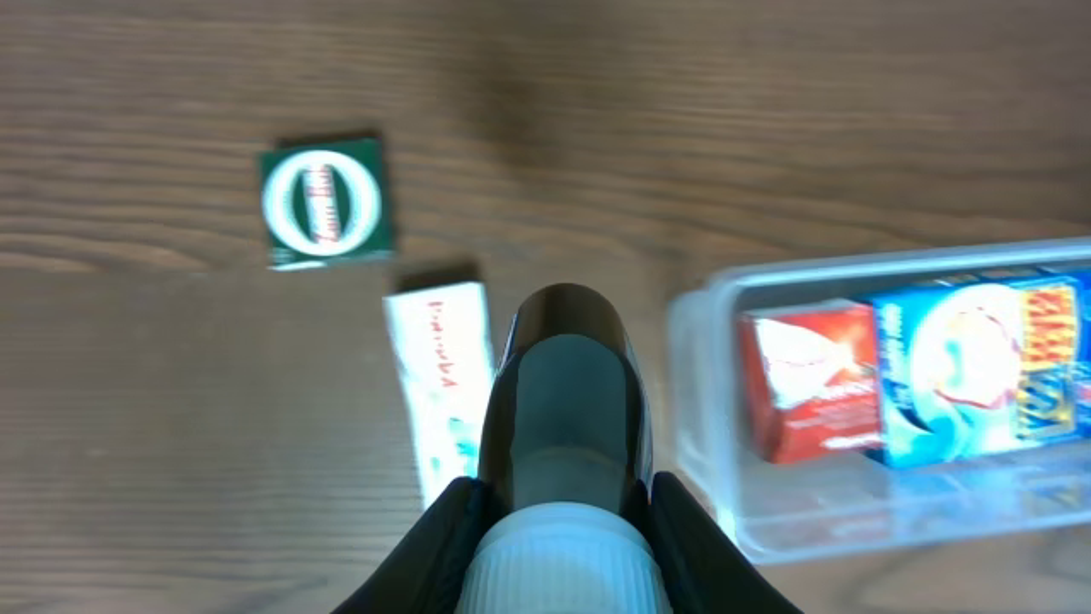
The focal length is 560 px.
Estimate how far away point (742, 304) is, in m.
0.341
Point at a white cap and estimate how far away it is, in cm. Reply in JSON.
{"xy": [563, 556], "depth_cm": 7.0}
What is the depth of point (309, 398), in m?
0.317
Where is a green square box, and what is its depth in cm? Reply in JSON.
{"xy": [328, 215], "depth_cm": 29.3}
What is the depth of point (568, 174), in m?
0.333
